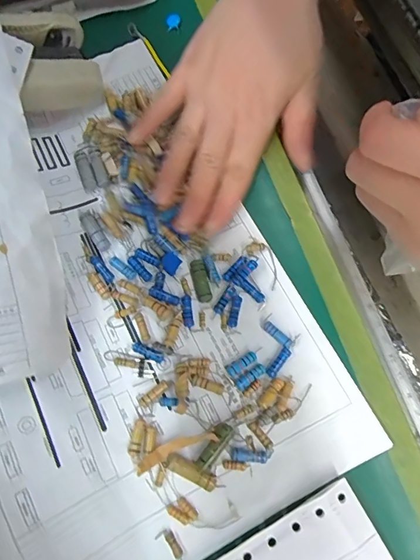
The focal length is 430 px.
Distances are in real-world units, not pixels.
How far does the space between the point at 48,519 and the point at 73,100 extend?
22.7 centimetres

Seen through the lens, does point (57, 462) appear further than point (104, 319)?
No

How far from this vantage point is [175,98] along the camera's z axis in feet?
0.84

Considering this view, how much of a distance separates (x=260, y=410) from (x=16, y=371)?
0.12 meters

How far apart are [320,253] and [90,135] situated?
0.16 metres

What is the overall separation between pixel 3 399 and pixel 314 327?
0.16 m

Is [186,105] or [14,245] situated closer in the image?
[14,245]

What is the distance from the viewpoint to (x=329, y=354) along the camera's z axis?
0.738 feet

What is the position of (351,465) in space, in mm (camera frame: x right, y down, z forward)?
(69, 90, 208)

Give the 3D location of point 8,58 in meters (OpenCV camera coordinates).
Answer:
(-0.106, -0.117, 0.225)

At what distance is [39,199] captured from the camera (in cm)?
21.7

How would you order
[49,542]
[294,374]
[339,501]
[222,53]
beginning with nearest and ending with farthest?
[49,542] < [339,501] < [294,374] < [222,53]

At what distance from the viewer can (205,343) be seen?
22.9 centimetres

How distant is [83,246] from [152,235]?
40 mm

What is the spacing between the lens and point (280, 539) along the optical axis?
0.632 feet

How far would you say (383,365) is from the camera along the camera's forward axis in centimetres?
22.9

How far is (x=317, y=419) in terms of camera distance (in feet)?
0.71

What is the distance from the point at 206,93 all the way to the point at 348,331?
15.9 centimetres

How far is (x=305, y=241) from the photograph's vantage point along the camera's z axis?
24.3 centimetres

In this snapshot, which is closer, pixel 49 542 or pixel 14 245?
pixel 49 542

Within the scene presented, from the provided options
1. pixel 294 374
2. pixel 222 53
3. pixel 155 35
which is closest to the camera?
pixel 294 374

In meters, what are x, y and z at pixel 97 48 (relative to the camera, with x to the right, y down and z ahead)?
(-0.076, -0.156, 0.288)

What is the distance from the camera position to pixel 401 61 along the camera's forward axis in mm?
365
